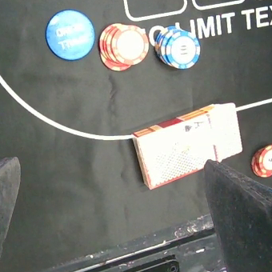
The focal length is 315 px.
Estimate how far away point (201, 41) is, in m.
0.359
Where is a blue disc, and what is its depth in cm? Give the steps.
Position in the image: (70, 34)
Edge pixels: (70, 10), (70, 60)
Span in the image = 60 − 10 = 50 px
Physical span ≈ 4.9 cm
Depth = focal length × physical span ÷ span in the image = 315 × 4.9 ÷ 50 = 30.9 cm
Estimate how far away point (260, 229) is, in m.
0.094
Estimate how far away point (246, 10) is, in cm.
36.6
